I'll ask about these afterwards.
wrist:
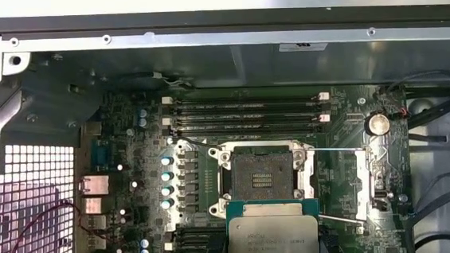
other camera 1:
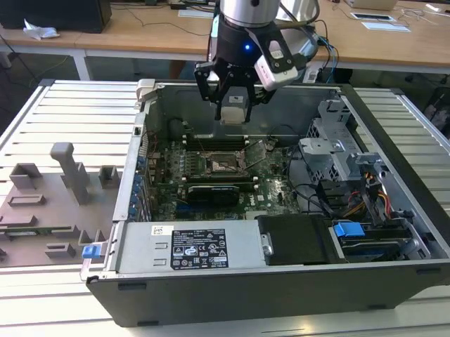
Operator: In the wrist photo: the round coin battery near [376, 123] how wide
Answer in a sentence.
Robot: The span of the round coin battery near [376, 123] from edge to edge is 0.024 m.
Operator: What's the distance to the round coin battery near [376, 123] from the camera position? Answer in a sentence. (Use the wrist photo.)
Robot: In camera coordinates, the round coin battery near [376, 123] has a depth of 0.302 m.
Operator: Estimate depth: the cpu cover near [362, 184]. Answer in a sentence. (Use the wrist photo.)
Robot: The depth at the cpu cover near [362, 184] is 0.303 m.
